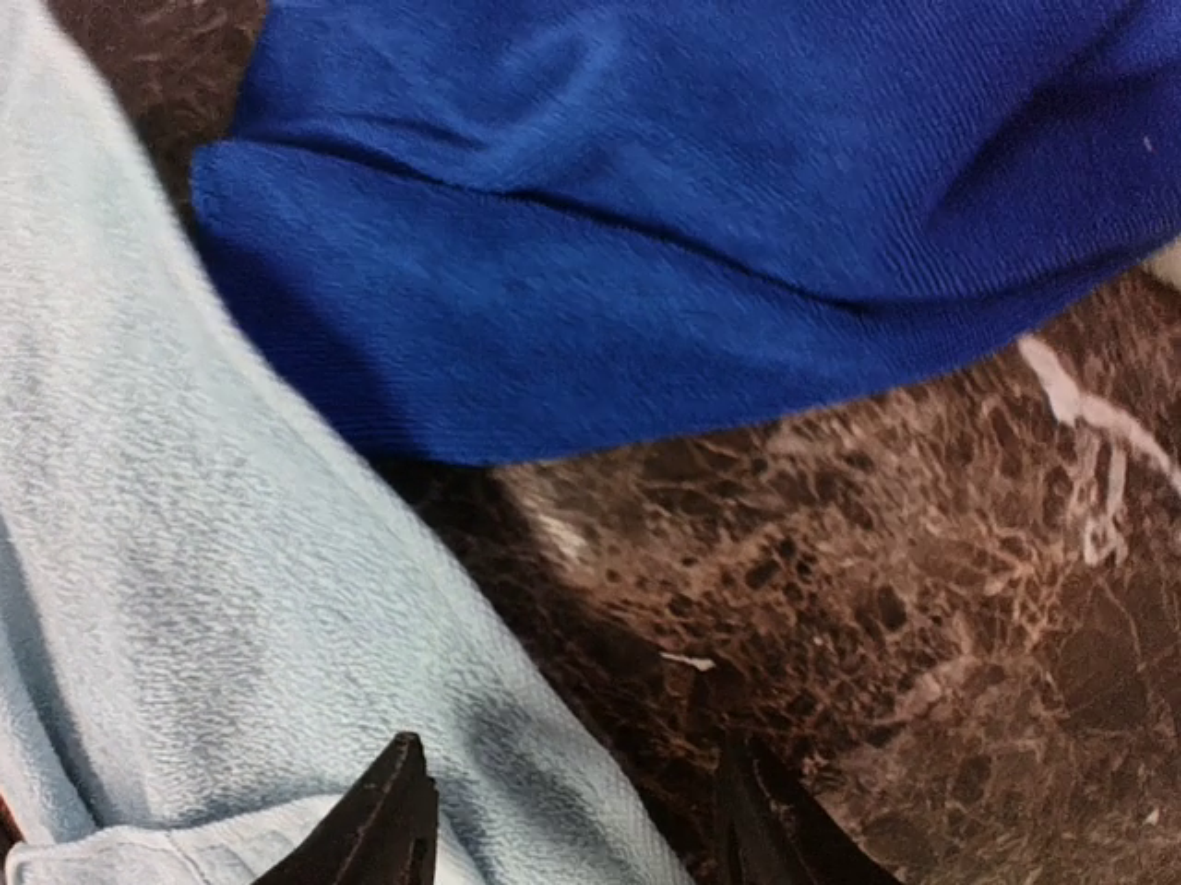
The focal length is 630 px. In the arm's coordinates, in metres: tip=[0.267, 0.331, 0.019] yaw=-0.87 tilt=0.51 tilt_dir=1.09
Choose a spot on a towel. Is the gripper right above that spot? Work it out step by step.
Towel: at (510, 229)
Going straight down, the gripper lands at: (578, 757)
Offset right in the image ≈ -0.008 m
Offset up in the image ≈ 0.084 m
Image right, in the arm's axes = (cos(yaw), sin(yaw)) = (cos(-0.87), sin(-0.87)) = (0.645, -0.764)
Image up, in the arm's axes = (-sin(yaw), cos(yaw)) = (0.764, 0.645)
Move = offset right × image right + offset up × image up = -0.008 × (0.645, -0.764) + 0.084 × (0.764, 0.645) = (0.059, 0.060) m
Goal = tip + move = (0.267, 0.331) + (0.059, 0.060) = (0.326, 0.391) m
Length of the move = √(0.059² + 0.060²) = 0.084 m
Lined up (within 0.02 m)? 0.084 ≥ 0.02, so no
